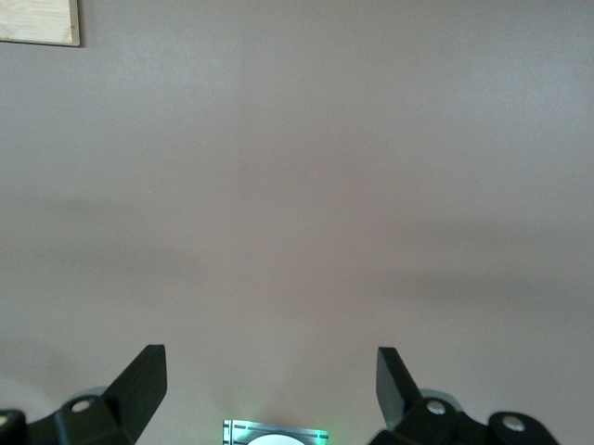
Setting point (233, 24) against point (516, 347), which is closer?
point (233, 24)

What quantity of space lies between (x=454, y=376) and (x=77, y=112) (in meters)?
0.741

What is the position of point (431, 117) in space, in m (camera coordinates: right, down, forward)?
(0.185, -0.150, 0.502)

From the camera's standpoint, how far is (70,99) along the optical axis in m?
0.534

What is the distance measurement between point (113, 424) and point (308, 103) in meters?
0.470

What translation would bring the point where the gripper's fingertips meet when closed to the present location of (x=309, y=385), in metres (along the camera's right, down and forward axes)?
(0.029, 0.226, 0.470)

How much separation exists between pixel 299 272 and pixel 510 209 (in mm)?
332

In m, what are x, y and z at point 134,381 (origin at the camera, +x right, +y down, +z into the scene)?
(-0.056, 0.054, 0.121)

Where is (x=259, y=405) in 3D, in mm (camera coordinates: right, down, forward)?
(-73, 333, 654)

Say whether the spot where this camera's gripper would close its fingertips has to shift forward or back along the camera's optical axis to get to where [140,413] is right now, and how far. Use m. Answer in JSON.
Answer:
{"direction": "back", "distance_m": 0.038}

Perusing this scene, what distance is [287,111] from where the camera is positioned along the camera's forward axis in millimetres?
514

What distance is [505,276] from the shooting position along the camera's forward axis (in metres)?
0.554

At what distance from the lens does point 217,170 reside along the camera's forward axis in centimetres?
54.5

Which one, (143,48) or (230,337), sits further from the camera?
(230,337)

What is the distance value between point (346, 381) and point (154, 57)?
23.66 inches

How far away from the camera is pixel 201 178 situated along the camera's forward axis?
0.550 m

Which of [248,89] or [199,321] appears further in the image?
[199,321]

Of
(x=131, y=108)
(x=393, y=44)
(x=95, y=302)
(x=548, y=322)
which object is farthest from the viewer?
(x=95, y=302)

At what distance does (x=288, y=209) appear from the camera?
1.814 feet

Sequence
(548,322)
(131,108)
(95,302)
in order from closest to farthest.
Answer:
(131,108), (548,322), (95,302)

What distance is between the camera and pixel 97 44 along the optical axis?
510 mm

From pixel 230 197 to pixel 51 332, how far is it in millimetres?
429

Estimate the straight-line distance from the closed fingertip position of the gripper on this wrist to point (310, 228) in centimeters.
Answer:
39.9

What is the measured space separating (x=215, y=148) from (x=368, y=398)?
19.57 inches

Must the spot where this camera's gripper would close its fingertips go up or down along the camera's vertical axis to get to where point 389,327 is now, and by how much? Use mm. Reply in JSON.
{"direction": "down", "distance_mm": 112}

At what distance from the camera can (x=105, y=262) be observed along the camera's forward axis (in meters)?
0.601

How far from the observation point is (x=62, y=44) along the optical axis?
20.33 inches
